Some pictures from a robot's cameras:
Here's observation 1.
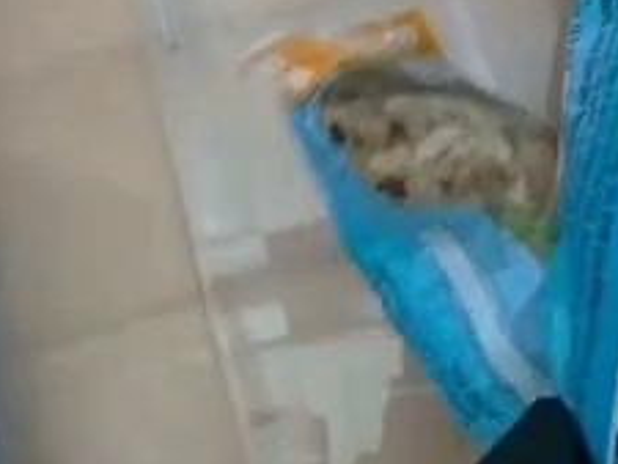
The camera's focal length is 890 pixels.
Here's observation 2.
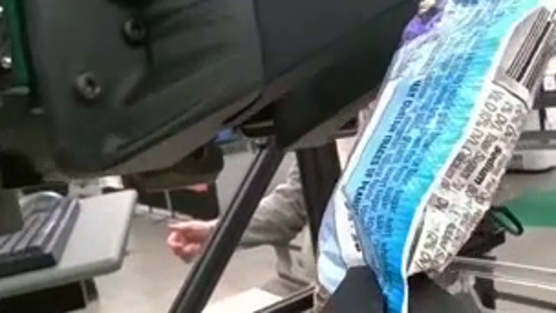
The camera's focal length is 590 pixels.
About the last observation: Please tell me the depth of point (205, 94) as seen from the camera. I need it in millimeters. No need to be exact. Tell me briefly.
The distance from the camera to point (205, 94) is 121 mm.
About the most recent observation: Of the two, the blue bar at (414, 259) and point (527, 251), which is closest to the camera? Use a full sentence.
Weighing the blue bar at (414, 259) against point (527, 251) for camera distance, the nearer is the blue bar at (414, 259).
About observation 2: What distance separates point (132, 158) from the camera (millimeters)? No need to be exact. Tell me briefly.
Point (132, 158) has a depth from the camera of 127 mm.
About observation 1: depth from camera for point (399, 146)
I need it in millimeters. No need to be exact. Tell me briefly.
In camera coordinates, point (399, 146) has a depth of 124 mm.
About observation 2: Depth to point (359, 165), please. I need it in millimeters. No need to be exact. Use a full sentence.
The estimated depth of point (359, 165) from the camera is 107 mm.
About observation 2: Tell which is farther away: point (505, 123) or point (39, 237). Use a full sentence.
Comparing point (505, 123) with point (39, 237), the object at greater depth is point (39, 237).
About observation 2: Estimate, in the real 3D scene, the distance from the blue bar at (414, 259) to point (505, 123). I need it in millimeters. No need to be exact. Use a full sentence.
distance from the blue bar at (414, 259) to point (505, 123) is roughly 28 mm
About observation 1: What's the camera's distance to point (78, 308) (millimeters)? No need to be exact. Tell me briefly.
The camera depth at point (78, 308) is 169 mm.
